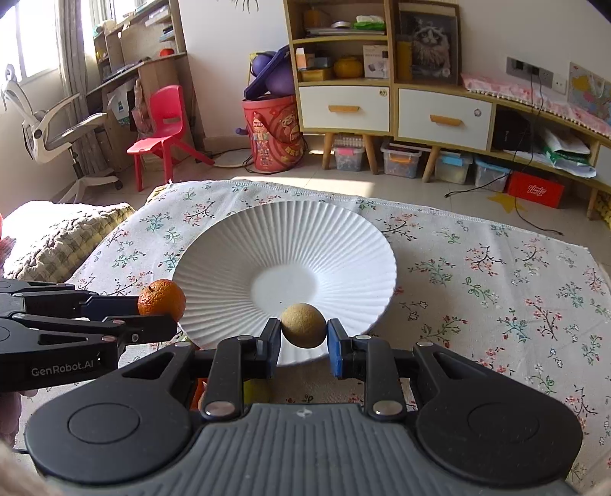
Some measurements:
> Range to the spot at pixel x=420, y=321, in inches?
9.3 inches or so.
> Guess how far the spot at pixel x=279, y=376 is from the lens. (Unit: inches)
I'd say 8.2 inches.
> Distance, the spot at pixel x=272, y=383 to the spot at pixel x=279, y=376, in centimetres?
Approximately 0.8 centimetres.
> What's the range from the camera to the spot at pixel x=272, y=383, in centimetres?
I'd say 20.4 centimetres.
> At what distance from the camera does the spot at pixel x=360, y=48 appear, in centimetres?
Somewhere near 90.3 centimetres.
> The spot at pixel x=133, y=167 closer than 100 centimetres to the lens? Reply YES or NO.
NO
